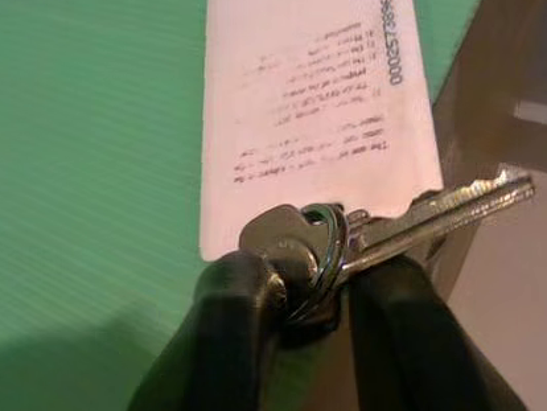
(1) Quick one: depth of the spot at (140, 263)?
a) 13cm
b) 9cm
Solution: a) 13cm
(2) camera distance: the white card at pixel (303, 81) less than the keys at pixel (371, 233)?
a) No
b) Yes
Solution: a) No
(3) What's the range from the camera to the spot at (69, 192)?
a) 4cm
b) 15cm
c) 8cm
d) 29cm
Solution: b) 15cm
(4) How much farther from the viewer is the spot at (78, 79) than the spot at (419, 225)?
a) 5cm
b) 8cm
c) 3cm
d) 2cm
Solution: b) 8cm
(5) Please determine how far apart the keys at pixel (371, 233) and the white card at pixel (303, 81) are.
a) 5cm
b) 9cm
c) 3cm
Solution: a) 5cm
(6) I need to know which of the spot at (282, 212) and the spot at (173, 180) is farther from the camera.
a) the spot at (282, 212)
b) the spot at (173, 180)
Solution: b) the spot at (173, 180)
